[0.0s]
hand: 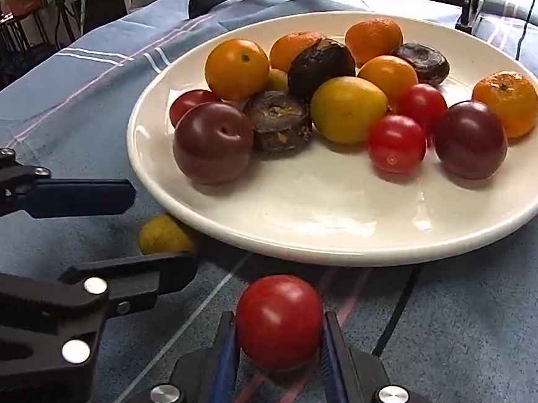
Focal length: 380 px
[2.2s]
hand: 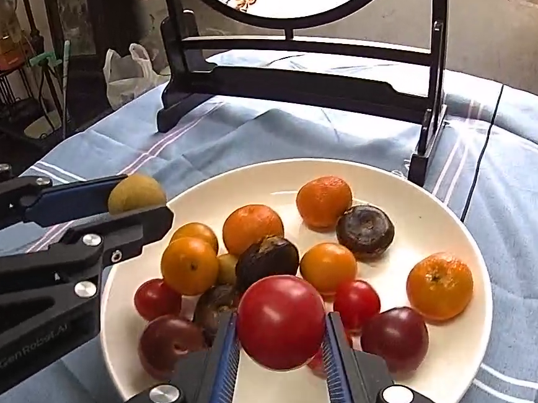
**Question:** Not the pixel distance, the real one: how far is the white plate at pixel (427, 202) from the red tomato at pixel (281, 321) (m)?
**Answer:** Around 0.21 meters.

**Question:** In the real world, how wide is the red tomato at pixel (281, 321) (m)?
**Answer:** Around 0.03 meters.

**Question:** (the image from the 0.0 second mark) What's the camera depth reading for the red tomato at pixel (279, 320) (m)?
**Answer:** Around 0.11 meters.

